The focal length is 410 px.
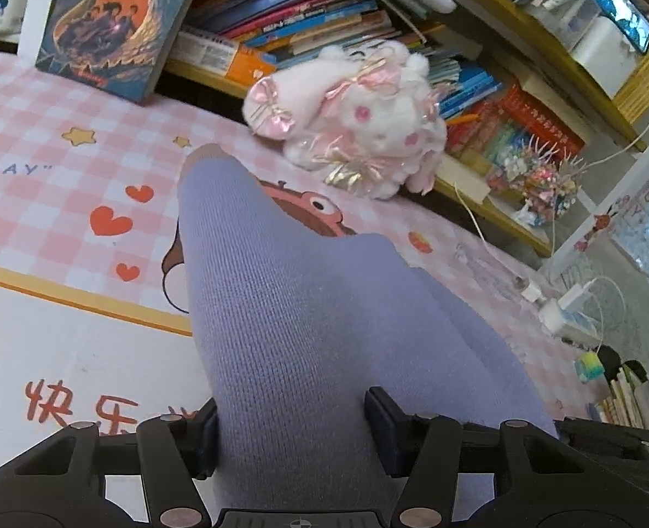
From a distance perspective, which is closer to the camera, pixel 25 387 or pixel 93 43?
pixel 25 387

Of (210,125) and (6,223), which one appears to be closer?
(6,223)

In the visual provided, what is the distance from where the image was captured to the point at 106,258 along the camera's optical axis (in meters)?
0.247

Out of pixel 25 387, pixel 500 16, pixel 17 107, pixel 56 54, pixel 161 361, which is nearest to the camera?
pixel 25 387

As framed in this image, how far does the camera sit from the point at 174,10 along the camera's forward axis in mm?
355

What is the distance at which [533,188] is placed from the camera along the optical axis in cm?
63.5

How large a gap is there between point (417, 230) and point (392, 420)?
435mm

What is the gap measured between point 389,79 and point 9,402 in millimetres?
415

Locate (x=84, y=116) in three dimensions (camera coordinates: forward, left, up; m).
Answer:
(0.344, 0.239, 0.155)

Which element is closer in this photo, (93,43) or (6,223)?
(6,223)

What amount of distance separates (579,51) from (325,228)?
45.3 centimetres

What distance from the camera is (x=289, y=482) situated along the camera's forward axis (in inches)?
3.91

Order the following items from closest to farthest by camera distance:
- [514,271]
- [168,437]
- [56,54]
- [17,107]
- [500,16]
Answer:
1. [168,437]
2. [17,107]
3. [56,54]
4. [500,16]
5. [514,271]

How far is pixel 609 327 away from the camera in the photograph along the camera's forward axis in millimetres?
621

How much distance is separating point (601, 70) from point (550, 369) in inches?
17.18

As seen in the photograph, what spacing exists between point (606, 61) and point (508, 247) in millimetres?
377

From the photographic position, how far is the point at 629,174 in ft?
1.872

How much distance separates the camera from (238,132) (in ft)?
1.529

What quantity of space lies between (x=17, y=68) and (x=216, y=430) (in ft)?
1.673

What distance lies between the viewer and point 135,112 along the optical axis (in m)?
0.393

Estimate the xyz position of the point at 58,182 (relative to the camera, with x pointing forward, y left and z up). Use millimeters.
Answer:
(269, 207, 69)

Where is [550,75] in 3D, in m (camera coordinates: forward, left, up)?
(0.546, -0.371, 0.315)

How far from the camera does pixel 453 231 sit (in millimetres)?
586
